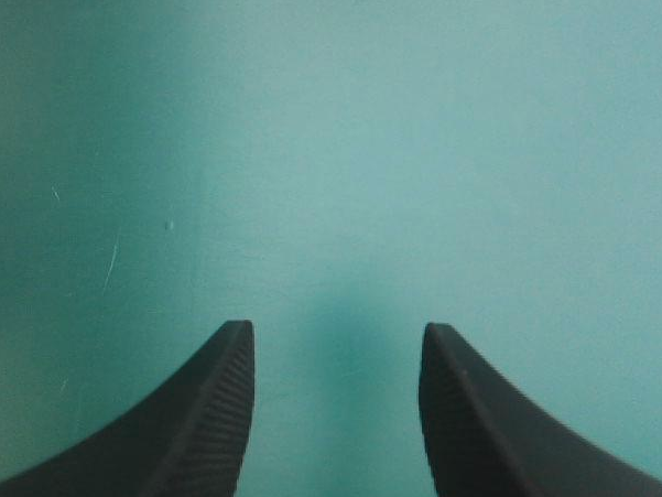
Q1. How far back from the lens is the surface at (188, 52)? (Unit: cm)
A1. Roughly 35.8 cm.

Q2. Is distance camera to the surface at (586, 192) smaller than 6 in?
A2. No

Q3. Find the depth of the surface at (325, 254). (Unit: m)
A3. Roughly 0.340 m from the viewpoint.

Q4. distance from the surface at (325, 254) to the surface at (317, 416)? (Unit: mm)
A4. Somewhere around 96 mm.

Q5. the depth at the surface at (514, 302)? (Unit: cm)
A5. It's 33.3 cm away.

